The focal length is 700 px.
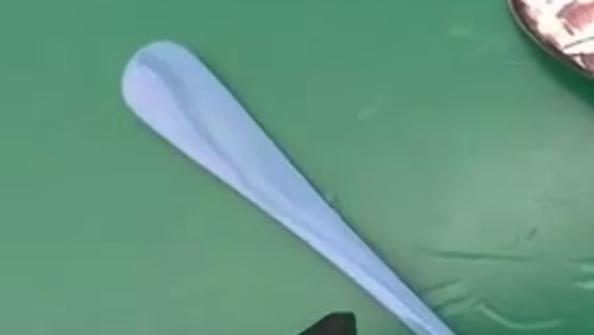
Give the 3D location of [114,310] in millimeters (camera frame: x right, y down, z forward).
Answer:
(-34, 28, 141)

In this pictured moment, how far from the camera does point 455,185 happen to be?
0.417 feet

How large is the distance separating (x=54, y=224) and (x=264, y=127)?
4.6 centimetres

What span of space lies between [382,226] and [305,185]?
18mm

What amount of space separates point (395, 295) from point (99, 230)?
0.060 meters

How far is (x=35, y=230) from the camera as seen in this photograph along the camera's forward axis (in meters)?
0.150

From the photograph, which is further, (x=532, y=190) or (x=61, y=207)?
(x=61, y=207)

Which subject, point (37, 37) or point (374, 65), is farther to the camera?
point (37, 37)

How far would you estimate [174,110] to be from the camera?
0.148 meters

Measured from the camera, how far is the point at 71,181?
0.493 ft

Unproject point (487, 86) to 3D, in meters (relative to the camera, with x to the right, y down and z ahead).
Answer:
(0.036, -0.016, 0.130)

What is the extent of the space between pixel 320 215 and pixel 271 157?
1.5 centimetres

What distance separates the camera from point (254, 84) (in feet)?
0.474

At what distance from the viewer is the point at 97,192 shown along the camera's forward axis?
0.486ft

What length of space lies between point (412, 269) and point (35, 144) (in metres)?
0.081

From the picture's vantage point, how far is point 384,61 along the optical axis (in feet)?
0.449

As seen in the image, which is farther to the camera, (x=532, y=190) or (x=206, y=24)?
(x=206, y=24)

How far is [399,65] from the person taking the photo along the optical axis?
136 mm

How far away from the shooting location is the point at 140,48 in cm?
15.3

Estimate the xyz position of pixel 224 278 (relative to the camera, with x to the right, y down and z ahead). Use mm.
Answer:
(-13, 21, 136)

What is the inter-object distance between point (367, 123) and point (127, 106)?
4.9 cm
